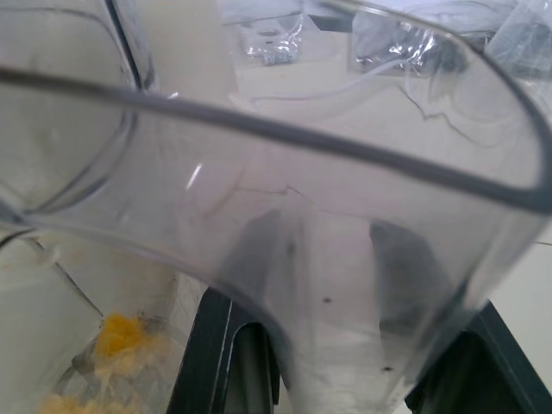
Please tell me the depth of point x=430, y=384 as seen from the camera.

~71 millimetres

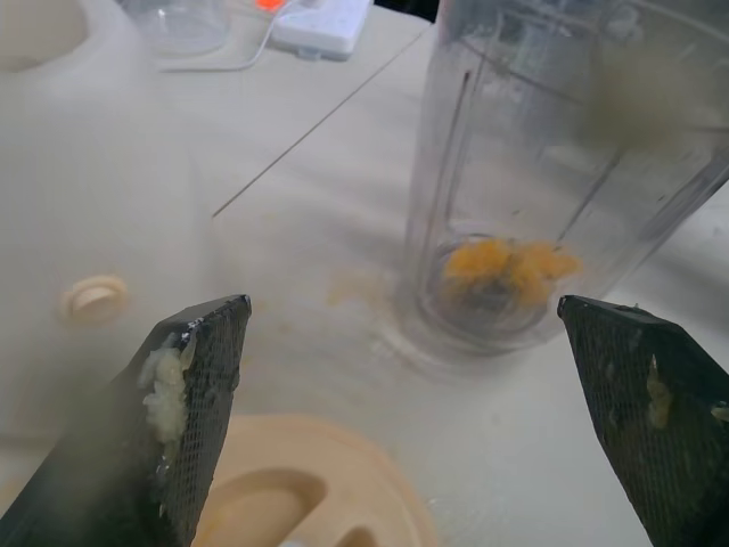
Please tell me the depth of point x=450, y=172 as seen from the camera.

~169 millimetres

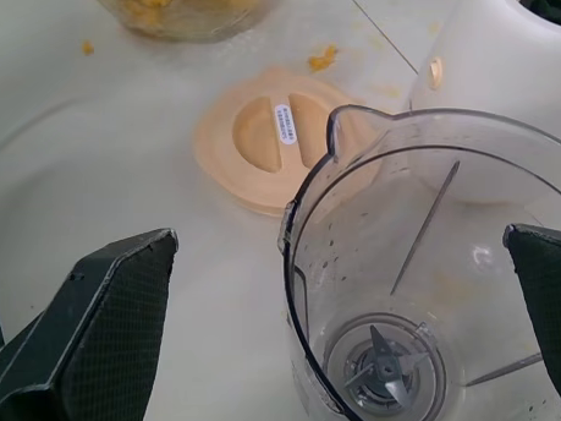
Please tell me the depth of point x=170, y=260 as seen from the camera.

~101 millimetres

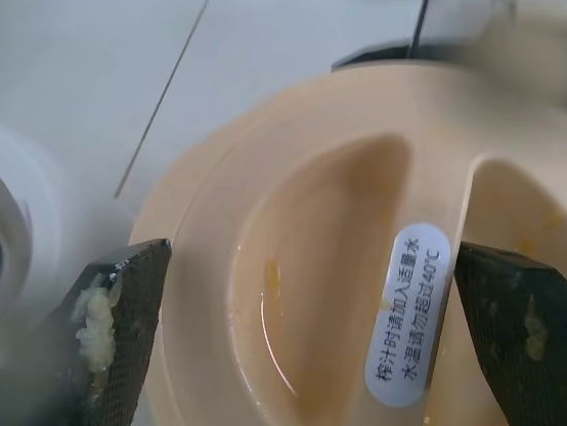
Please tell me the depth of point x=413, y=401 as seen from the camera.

~85 millimetres

